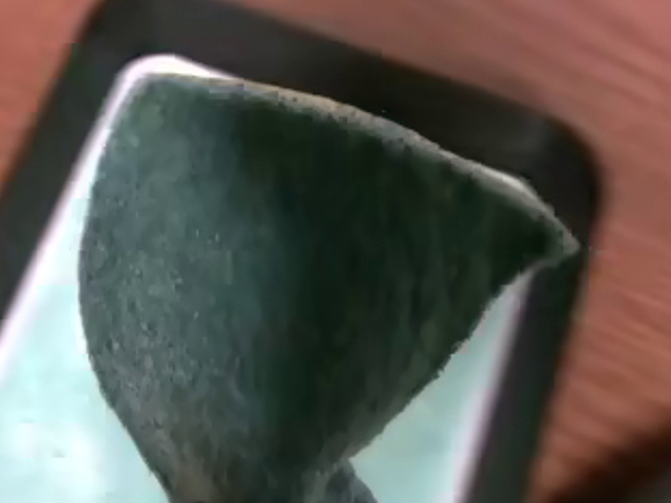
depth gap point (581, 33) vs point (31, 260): 7 centimetres.
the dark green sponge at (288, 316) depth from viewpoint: 9 centimetres.
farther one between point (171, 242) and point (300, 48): Point (300, 48).
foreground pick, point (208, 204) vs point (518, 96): Point (208, 204).
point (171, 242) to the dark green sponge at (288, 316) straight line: 2 centimetres.
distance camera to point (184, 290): 9 centimetres.
